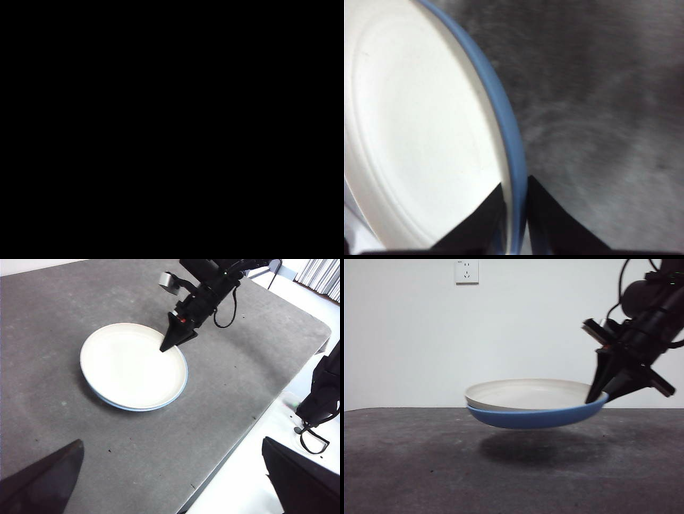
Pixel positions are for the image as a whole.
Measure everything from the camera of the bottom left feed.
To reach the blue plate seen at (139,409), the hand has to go left.
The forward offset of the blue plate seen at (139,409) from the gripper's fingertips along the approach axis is 299 mm.
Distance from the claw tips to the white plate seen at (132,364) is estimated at 409 mm.
